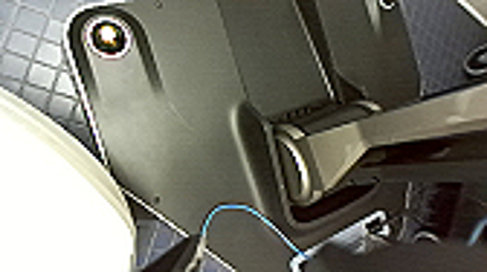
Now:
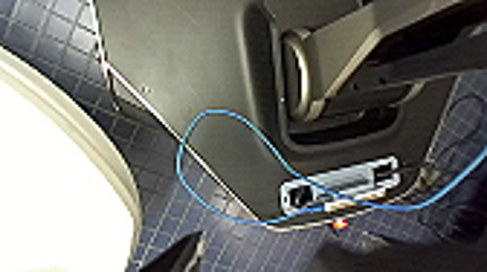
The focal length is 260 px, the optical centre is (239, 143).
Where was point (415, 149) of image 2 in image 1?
[396, 200]
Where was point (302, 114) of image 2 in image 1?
[305, 199]
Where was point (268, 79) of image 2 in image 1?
[267, 170]
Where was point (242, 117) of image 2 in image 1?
[247, 206]
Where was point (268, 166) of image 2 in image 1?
[276, 246]
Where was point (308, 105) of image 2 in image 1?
[311, 194]
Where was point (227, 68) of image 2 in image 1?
[228, 163]
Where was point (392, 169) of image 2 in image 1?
[381, 222]
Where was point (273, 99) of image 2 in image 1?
[274, 186]
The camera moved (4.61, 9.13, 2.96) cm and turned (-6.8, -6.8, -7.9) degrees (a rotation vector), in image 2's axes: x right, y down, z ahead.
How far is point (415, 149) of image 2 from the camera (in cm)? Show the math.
Match in image 1: (396, 200)
Lens distortion: small
With the camera's turn undone = (396, 200) rotated by (6.8, 6.8, 7.9) degrees = (429, 196)
Parallax in y = 196 - 149 = 47 px
Pixels from centre = 196 - 143 = 53 px
Depth = (focal length × move down - pixels from centre × move ahead) / parallax = (260 × 9.13 - 53 × 2.96) / 47 = (2373.8 - 156.88) / 47 = 2216.92 / 47 = 47.2 cm
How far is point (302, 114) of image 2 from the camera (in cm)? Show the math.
Match in image 1: (305, 199)
Lens distortion: small
With the camera's turn undone = (305, 199) rotated by (6.8, 6.8, 7.9) degrees = (331, 180)
Parallax in y = 180 - 114 = 66 px
Pixels from centre = 180 - 143 = 37 px
Depth = (focal length × move down - pixels from centre × move ahead) / parallax = (260 × 9.13 - 37 × 2.96) / 66 = (2373.8 - 109.52) / 66 = 2264.28 / 66 = 34.3 cm
